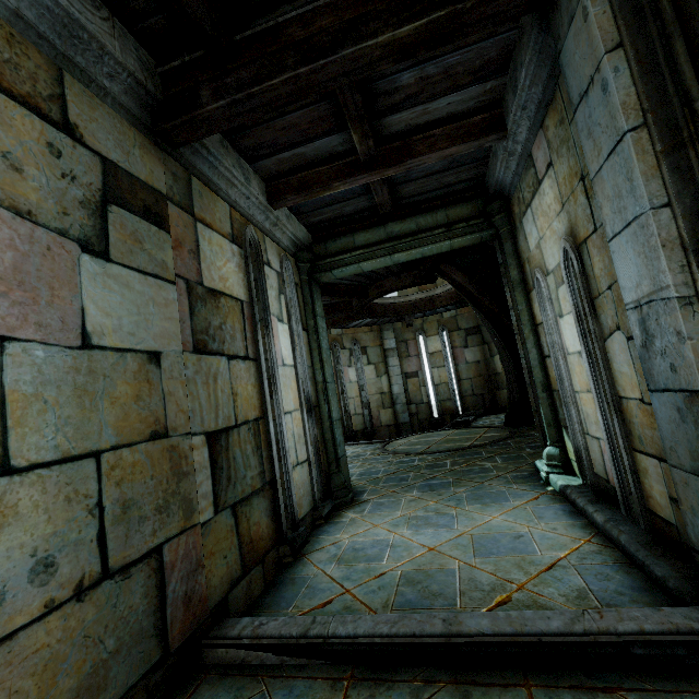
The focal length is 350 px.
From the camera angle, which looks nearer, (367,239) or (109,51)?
(109,51)

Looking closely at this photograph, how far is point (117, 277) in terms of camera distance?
2.25m

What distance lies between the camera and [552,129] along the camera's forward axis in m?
3.14

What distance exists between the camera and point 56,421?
1738 millimetres

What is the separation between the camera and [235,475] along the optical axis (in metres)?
3.04

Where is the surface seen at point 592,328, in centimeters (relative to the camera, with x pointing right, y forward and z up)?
(209, 300, 18)

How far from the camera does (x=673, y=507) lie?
7.95 ft

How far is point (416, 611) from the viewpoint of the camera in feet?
8.11

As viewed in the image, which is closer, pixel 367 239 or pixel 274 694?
pixel 274 694

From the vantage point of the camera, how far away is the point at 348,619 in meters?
2.25

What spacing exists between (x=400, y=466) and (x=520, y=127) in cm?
579

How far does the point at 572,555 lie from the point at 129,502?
3.30 meters

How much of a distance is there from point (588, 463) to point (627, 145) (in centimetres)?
317

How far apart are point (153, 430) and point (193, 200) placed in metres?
2.12

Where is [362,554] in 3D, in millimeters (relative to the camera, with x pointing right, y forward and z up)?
(125, 3480, -2039)

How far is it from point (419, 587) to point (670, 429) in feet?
6.73

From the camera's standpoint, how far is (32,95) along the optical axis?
1935mm

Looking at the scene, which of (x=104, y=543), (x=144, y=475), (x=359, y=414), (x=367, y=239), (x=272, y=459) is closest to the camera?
(x=104, y=543)

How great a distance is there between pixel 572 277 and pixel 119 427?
3857mm

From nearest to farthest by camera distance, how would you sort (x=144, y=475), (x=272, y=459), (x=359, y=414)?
(x=144, y=475)
(x=272, y=459)
(x=359, y=414)

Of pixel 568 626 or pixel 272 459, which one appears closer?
pixel 568 626

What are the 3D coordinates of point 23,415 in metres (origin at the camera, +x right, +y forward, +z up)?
(-1.50, 1.61, -0.30)

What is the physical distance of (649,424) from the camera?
2.52 m
